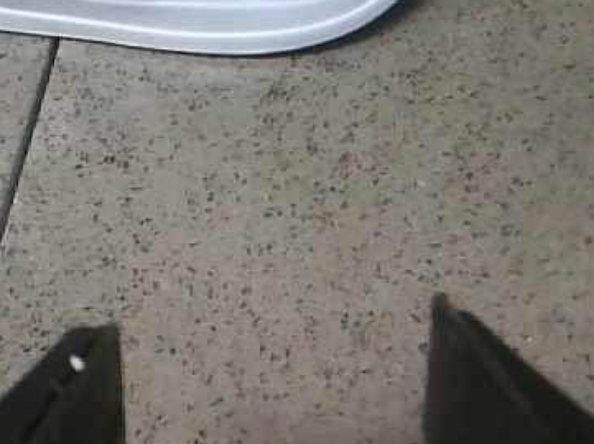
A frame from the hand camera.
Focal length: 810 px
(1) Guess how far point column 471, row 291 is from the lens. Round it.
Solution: 25 centimeters
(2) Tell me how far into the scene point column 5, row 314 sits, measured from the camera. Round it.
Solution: 25 centimeters
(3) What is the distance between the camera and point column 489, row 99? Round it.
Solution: 29 centimeters
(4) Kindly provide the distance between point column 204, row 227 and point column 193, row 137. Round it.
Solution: 4 centimeters
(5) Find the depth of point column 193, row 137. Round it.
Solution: 28 centimeters
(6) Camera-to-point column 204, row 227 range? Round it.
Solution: 26 centimeters
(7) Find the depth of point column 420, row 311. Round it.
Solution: 25 centimeters
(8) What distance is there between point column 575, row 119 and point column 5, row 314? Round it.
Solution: 20 centimeters
